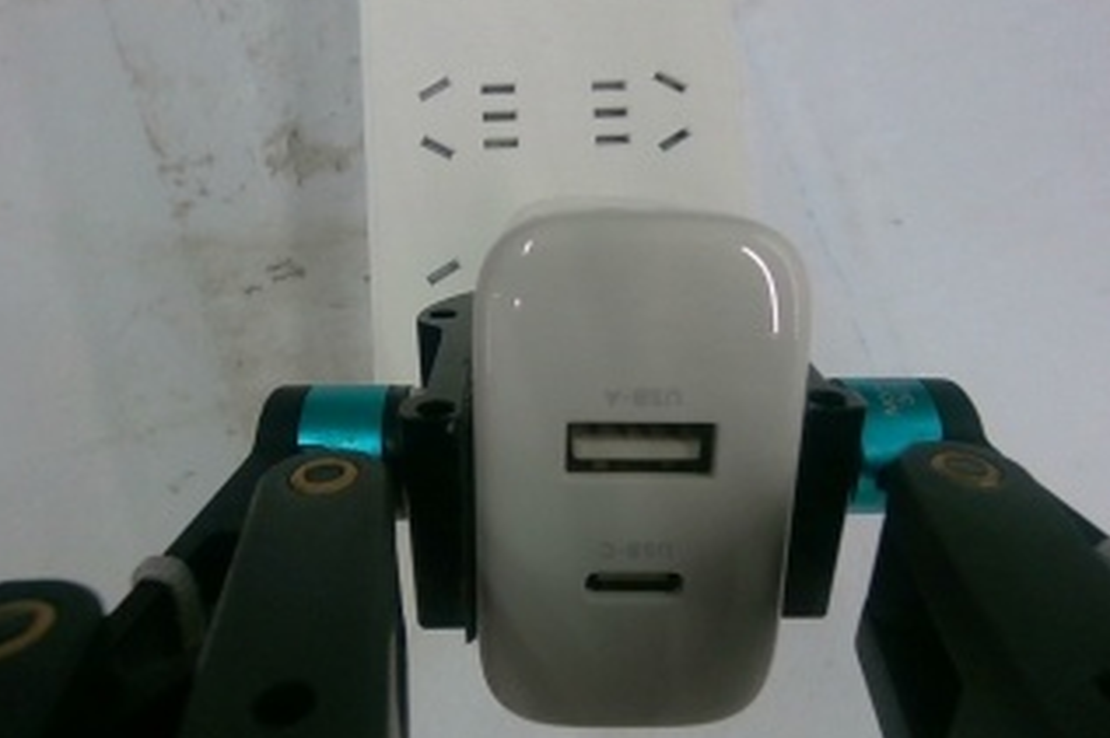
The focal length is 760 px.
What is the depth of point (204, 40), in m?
0.20
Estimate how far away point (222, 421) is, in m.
0.19
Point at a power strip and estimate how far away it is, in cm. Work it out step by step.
Position in the image: (551, 82)
Edges: (370, 178), (745, 166)
Size in the image = sqrt((745 - 370)**2 + (178 - 166)**2) = 375 px
Actual size ~ 8.4 cm
Distance = focal length * actual size / size in the image = 760 * 8.4 / 375 = 17.0 cm
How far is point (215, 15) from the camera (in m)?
0.20
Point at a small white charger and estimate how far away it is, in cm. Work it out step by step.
Position in the image: (639, 334)
Edges: (640, 208), (640, 722)
Size in the image = 722 - 208 = 514 px
Actual size ~ 6.0 cm
Distance = focal length * actual size / size in the image = 760 * 6.0 / 514 = 8.9 cm
